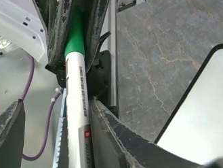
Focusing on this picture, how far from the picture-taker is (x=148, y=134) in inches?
19.54

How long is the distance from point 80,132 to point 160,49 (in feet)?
1.61

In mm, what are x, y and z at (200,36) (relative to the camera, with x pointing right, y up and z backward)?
(158, 87, -568)

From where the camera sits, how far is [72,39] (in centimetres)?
15.9

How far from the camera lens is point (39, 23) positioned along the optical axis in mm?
483

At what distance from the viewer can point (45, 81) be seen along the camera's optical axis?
706 millimetres

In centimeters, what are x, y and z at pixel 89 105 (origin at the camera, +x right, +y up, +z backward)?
(-1.1, -1.0, -13.7)

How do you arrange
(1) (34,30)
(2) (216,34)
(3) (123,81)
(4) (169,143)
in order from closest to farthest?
(4) (169,143) < (1) (34,30) < (2) (216,34) < (3) (123,81)

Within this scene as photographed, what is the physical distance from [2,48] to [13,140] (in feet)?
2.84

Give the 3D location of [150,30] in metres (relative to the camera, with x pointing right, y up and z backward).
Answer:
(0.079, 0.112, -0.638)

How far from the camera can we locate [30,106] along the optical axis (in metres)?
0.67

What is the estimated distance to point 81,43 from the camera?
159 millimetres

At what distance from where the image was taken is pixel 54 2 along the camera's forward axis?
0.605 ft

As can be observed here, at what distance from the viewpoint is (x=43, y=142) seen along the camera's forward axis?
586 millimetres

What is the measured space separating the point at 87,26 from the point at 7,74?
69.4 cm

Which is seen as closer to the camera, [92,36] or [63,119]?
[92,36]

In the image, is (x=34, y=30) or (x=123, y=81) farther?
(x=123, y=81)

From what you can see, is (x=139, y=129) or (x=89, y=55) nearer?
(x=89, y=55)

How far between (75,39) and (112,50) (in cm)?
49.8

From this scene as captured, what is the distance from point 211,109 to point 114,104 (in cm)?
24.7

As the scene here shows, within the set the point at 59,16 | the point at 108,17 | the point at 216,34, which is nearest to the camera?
the point at 59,16

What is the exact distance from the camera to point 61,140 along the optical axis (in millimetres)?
569

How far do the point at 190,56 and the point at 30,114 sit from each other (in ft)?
1.18
